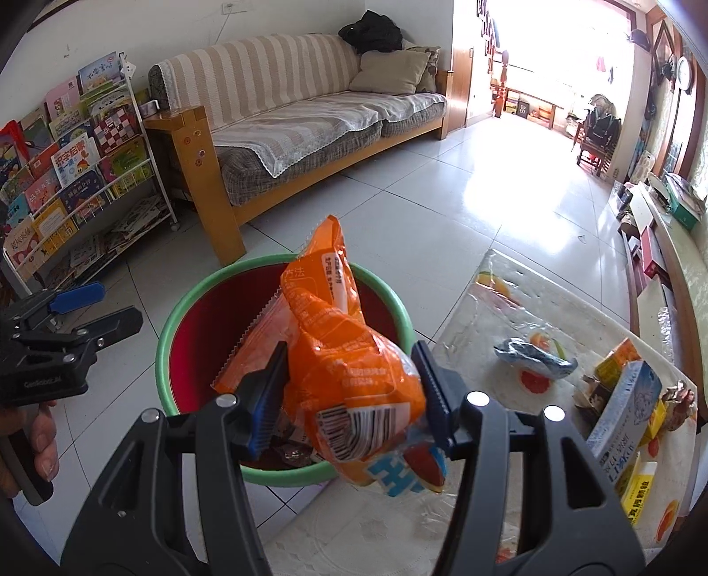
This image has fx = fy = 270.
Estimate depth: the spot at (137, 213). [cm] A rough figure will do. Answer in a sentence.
In this image, the depth of the spot at (137, 213) is roughly 105 centimetres.
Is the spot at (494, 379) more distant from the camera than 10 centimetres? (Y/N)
Y
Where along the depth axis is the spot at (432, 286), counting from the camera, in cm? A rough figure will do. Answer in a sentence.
The distance between the lens and the spot at (432, 286) is 88 centimetres.
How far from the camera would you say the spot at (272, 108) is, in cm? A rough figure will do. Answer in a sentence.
The estimated depth of the spot at (272, 108) from the camera is 125 centimetres.
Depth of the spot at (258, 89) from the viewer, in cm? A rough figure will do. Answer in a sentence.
The camera is separated from the spot at (258, 89) by 112 centimetres.
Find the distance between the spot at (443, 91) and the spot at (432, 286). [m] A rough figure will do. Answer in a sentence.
The Euclidean distance from the spot at (443, 91) to the spot at (432, 286) measures 1.62 metres.
